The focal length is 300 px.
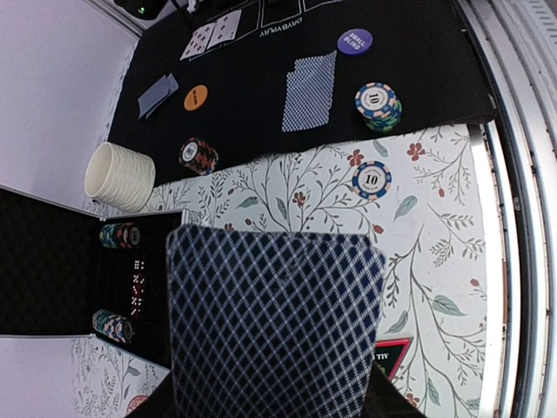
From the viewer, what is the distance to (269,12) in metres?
0.428

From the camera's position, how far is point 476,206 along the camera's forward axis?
0.227 m

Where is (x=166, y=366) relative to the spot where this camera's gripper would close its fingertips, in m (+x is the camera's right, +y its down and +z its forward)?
(-0.131, 0.141, 0.209)

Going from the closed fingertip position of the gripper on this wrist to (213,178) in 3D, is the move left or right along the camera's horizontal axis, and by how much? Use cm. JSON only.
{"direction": "left", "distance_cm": 8.3}

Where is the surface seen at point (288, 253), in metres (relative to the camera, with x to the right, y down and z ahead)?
(0.003, 0.011, 0.064)

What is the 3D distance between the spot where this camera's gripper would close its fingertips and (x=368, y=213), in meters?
0.207

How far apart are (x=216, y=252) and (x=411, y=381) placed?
249 millimetres

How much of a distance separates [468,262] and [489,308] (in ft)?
0.169

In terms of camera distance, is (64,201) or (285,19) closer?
(285,19)

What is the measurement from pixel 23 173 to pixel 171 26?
46.8cm

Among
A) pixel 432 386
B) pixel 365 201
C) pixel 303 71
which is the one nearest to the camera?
pixel 432 386

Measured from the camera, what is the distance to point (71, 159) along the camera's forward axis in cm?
55.2

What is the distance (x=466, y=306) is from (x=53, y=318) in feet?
1.719

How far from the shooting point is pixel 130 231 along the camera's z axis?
0.397 m

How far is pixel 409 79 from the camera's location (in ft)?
0.919

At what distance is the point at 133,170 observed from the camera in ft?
1.343

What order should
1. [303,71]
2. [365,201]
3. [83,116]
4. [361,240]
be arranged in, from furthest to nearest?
[83,116] > [303,71] > [365,201] > [361,240]

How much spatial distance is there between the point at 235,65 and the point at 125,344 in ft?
1.476

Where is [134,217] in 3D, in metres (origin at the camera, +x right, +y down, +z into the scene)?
(-0.207, 0.018, 0.401)

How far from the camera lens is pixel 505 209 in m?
0.228

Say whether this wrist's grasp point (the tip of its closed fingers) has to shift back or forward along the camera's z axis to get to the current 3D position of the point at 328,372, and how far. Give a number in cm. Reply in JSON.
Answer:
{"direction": "back", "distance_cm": 3.4}

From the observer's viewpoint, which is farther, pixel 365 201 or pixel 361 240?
pixel 365 201

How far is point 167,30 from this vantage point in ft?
1.952

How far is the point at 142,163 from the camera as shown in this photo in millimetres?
428

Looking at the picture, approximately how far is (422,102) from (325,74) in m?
0.122

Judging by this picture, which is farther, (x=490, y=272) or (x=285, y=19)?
(x=285, y=19)

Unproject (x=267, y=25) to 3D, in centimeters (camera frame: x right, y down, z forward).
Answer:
(-1.4, -28.8, 41.7)
